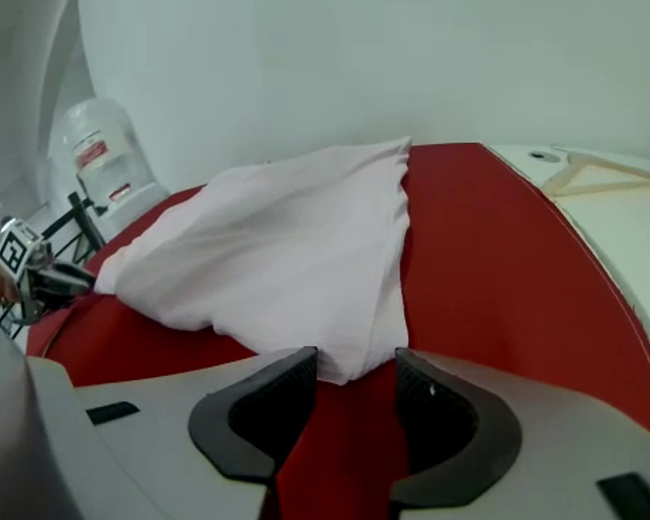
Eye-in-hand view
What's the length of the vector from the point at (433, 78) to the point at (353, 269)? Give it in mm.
480
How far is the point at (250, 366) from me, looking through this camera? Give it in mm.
87
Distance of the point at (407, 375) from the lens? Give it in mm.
92
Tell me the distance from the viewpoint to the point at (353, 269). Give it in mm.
149
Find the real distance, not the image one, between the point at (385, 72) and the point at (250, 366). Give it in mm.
555
